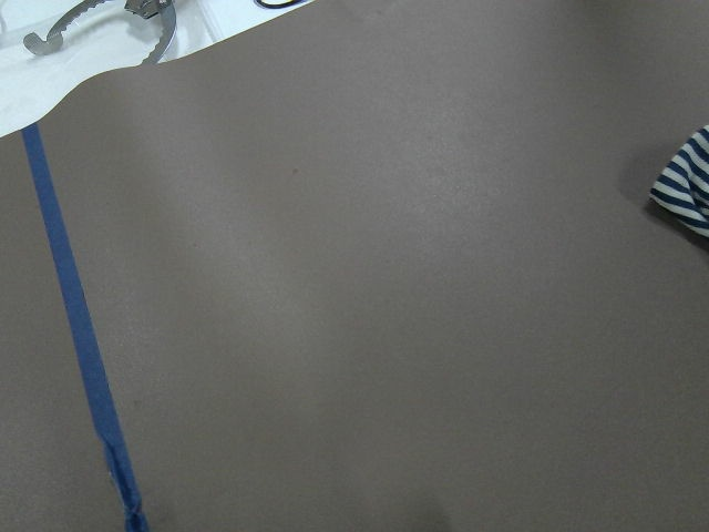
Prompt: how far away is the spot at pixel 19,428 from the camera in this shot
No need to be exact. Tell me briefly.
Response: It's 22 centimetres away.

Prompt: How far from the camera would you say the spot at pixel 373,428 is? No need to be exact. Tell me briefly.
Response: 20 centimetres, roughly.

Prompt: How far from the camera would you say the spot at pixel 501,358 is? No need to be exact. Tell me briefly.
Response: Close to 21 centimetres.

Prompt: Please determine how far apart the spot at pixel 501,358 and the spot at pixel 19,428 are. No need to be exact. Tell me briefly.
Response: Looks like 20 centimetres.

